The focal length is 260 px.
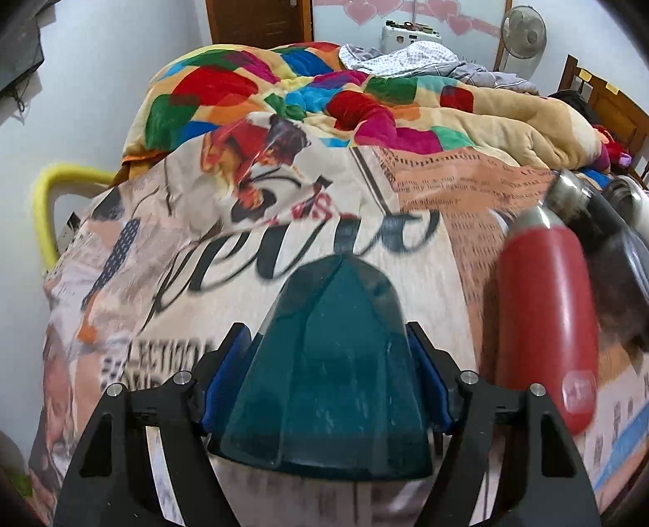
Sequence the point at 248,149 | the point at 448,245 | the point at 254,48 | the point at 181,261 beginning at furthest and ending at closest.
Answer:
1. the point at 254,48
2. the point at 248,149
3. the point at 181,261
4. the point at 448,245

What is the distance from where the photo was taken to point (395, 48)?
1.076 m

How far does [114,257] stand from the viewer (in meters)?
0.281

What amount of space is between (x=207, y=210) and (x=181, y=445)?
0.318 m

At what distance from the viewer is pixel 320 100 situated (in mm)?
467

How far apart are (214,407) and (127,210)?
0.447 m

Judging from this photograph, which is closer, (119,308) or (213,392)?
(213,392)

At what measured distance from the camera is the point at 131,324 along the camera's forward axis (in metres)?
0.224

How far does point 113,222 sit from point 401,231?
458 millimetres

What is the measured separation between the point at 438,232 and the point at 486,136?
40.7 centimetres

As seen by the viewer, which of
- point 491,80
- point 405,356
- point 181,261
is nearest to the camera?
point 405,356

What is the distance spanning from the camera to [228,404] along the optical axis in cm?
7.5

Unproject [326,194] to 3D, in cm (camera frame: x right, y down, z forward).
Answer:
(0.2, -7.2, 25.9)

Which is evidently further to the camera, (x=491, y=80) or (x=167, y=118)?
(x=491, y=80)

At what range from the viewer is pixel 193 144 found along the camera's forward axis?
0.325 meters

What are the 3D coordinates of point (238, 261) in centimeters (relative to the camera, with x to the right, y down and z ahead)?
(-5.8, -0.1, 16.5)

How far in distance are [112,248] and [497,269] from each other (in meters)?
0.458

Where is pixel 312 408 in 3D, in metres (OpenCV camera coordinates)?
(-0.004, 0.044, 0.068)

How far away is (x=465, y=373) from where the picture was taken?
0.072 metres

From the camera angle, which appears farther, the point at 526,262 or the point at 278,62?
the point at 278,62

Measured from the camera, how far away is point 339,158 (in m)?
0.319

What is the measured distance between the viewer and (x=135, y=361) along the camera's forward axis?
0.546ft

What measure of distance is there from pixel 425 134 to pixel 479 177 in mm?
146
